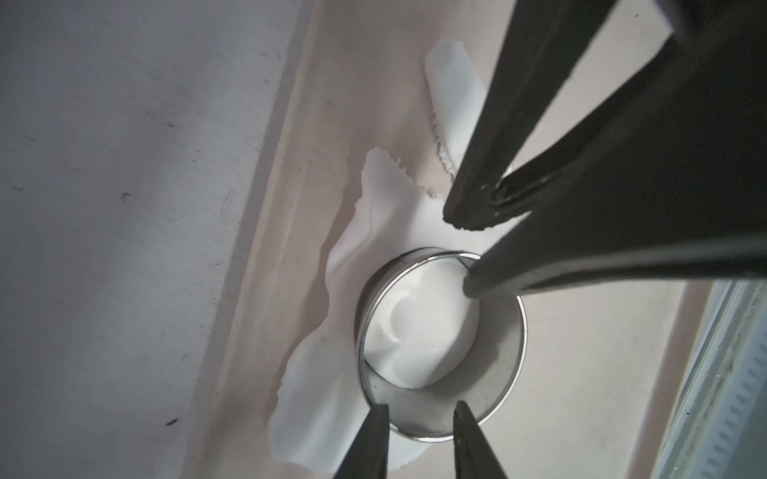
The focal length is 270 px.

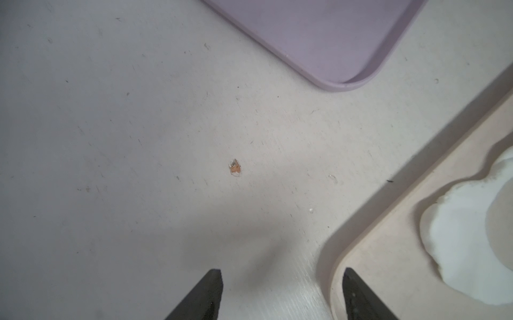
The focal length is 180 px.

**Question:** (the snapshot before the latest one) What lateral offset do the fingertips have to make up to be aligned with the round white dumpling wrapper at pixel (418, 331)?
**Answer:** Right 0.013 m.

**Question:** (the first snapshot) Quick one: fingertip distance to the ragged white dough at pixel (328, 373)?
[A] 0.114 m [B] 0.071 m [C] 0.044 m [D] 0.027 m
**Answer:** C

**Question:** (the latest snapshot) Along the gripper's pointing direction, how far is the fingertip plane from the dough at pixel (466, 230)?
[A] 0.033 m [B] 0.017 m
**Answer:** A

